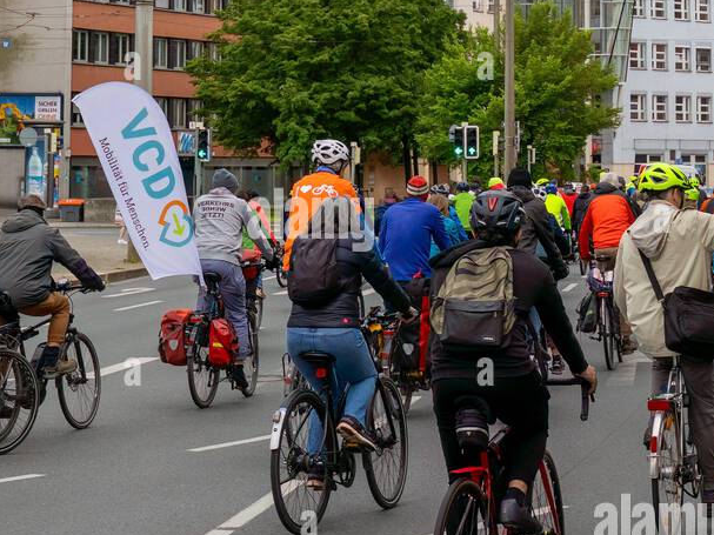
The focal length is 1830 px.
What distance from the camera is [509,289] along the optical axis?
690 cm

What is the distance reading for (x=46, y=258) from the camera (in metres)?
13.4

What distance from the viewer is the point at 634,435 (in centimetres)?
1350

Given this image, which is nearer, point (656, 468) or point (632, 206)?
point (656, 468)

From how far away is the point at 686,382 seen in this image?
954cm

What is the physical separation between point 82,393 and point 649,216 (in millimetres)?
5755

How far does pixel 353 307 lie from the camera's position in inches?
393

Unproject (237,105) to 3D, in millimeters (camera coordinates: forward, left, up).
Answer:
(76052, 4984, 6741)

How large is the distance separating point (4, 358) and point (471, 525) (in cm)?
674

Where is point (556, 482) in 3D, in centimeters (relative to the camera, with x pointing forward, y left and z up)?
(725, -79, -85)

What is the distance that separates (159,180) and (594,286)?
237 inches

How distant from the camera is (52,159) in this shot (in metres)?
74.1

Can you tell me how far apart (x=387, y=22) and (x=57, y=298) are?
61.8m

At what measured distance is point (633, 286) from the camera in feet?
31.9

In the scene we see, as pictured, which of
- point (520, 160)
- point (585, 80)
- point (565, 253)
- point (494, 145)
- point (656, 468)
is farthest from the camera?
point (585, 80)

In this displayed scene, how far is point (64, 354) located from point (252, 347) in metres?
2.58

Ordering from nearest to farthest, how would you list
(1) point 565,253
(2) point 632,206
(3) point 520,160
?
(1) point 565,253 < (2) point 632,206 < (3) point 520,160

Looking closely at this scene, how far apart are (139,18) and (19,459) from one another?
28.4 meters

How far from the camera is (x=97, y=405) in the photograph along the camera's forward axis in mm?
14191

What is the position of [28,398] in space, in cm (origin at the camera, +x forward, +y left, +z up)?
(1286, 231, -92)

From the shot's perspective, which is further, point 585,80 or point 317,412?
point 585,80

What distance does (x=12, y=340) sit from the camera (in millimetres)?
12925
